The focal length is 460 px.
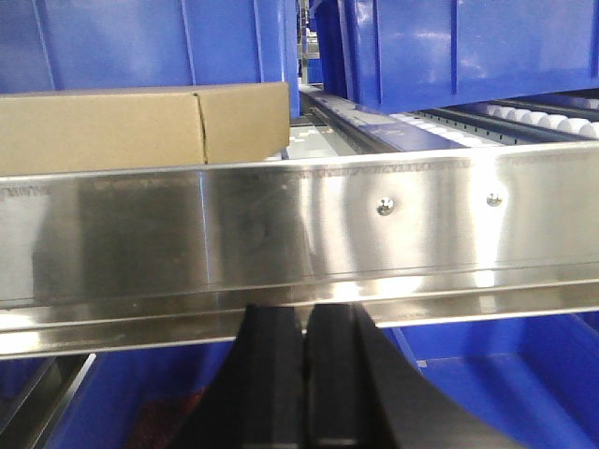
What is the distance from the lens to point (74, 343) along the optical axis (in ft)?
0.757

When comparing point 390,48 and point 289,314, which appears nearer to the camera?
point 289,314

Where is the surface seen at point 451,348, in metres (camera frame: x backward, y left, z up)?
(-0.929, -0.305, -0.274)

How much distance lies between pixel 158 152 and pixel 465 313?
0.682 ft

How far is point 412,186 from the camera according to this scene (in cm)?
21.7

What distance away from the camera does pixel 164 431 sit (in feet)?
2.710

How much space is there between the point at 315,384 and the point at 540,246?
0.190 meters

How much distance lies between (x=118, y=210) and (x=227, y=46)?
24.8cm

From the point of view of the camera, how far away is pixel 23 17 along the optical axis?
0.410 metres

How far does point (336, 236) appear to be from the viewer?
8.71 inches

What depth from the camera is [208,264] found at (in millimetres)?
219

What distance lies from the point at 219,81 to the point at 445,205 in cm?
26.8

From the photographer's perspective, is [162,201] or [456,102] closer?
[162,201]

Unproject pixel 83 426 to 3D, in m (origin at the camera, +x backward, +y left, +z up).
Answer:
(-0.654, 0.298, -0.300)

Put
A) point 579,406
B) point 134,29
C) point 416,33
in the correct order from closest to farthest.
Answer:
point 134,29, point 416,33, point 579,406

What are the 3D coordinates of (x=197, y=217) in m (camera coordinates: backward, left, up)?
(-0.211, 0.045, -0.003)

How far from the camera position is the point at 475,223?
8.86 inches

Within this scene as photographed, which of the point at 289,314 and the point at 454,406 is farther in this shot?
the point at 289,314

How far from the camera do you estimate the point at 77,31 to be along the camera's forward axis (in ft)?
1.357

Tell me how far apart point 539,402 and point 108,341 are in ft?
2.753

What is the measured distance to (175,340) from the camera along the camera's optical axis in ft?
0.768

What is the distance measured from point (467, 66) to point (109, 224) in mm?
525

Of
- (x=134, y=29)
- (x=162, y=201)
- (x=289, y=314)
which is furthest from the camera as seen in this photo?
(x=134, y=29)
